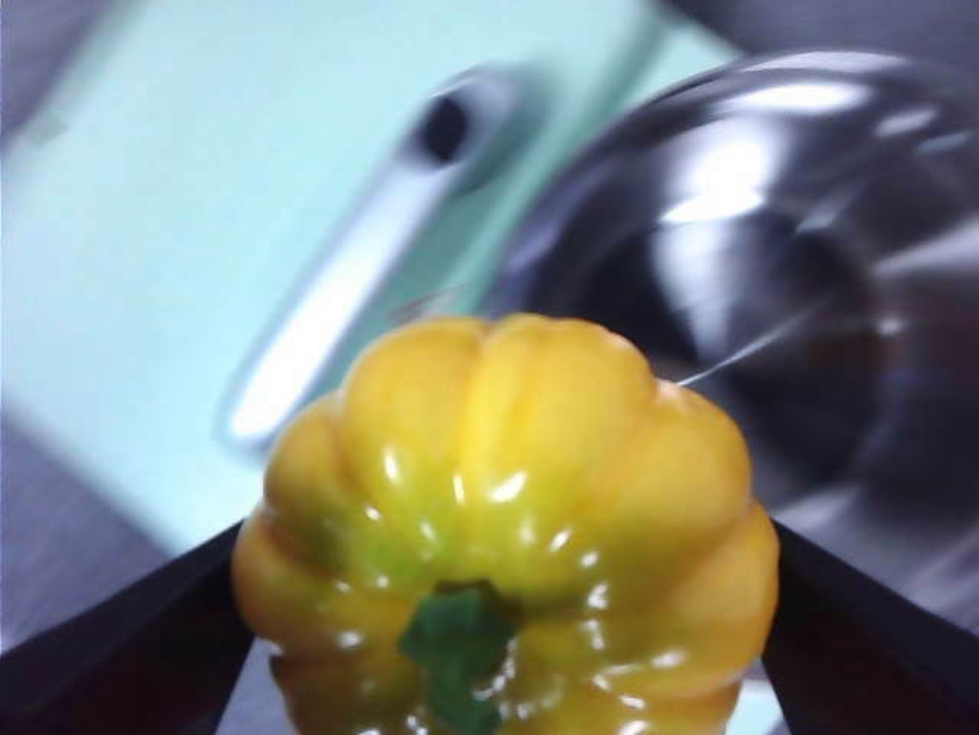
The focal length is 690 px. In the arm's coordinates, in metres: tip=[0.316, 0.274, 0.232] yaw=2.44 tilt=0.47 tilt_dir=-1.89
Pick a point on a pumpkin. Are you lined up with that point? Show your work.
Pumpkin: pixel (508, 529)
Spot straight below the gripper: (507, 531)
Offset right in the image ≈ 0.008 m
Offset up in the image ≈ 0.008 m
Image right, in the arm's axes = (cos(yaw), sin(yaw)) = (cos(2.44), sin(2.44)) = (-0.764, 0.645)
Image up, in the arm's axes = (-sin(yaw), cos(yaw)) = (-0.645, -0.764)
Move = offset right × image right + offset up × image up = 0.008 × (-0.764, 0.645) + 0.008 × (-0.645, -0.764) = (-0.011, -0.001) m
New position = tip + move = (0.316, 0.274) + (-0.011, -0.001) = (0.305, 0.273) m
Distance to move = √((-0.011)² + (-0.001)²) = 0.011 m
Lined up (within 0.02 m)? 0.011 < 0.02, so yes
